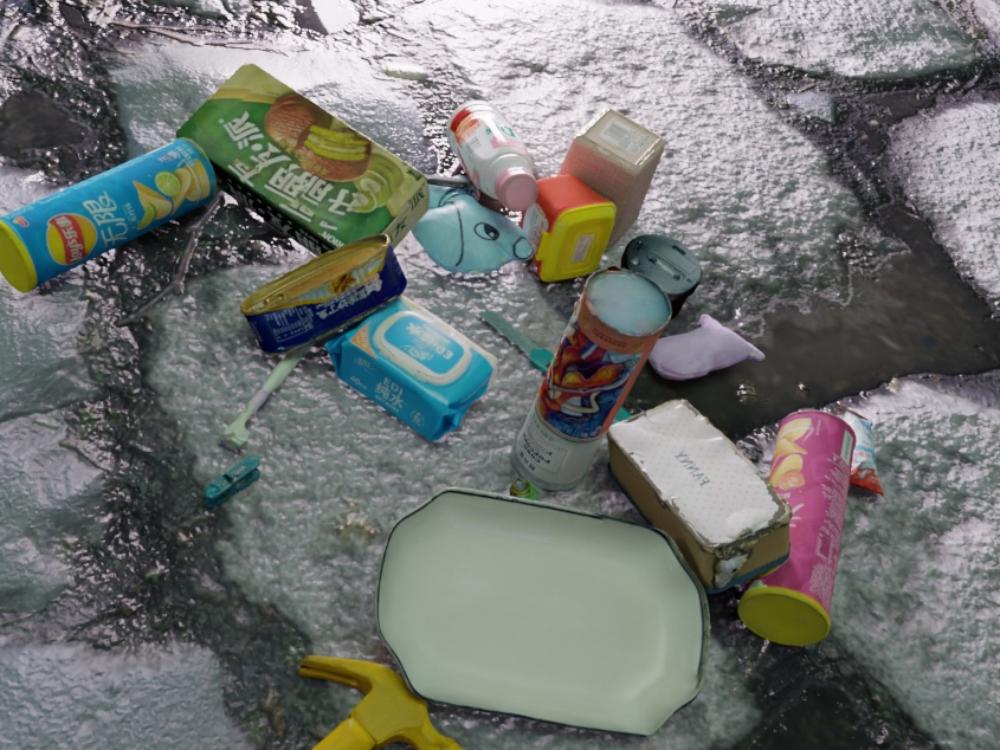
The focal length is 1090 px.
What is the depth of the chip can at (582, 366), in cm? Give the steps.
Edges: (640, 276), (530, 483)
Real size parallel to the image plane ≈ 19.2 cm
Size in pixels = √((640 − 530)² + (483 − 276)²) = 234 px
Distance from the camera = focal length × real size / size in pixels = 1090 × 19.2 / 234 = 89.4 cm
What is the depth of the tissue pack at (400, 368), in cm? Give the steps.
Edges: (332, 338), (460, 425)
Real size parallel to the image plane ≈ 13.8 cm
Size in pixels = √((460 − 332)² + (425 − 338)²) = 155 px
Distance from the camera = focal length × real size / size in pixels = 1090 × 13.8 / 155 = 97.0 cm
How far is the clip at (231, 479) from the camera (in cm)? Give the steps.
Edges: (203, 501), (259, 463)
Real size parallel to the image plane ≈ 5.5 cm
Size in pixels = √((259 − 203)² + (501 − 463)²) = 68 px
Distance from the camera = focal length × real size / size in pixels = 1090 × 5.5 / 68 = 88.2 cm
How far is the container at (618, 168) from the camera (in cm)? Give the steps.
Edges: (664, 146), (608, 241)
Real size parallel to the image plane ≈ 11.7 cm
Size in pixels = √((664 − 608)² + (241 − 146)²) = 110 px
Distance from the camera = focal length × real size / size in pixels = 1090 × 11.7 / 110 = 115.9 cm
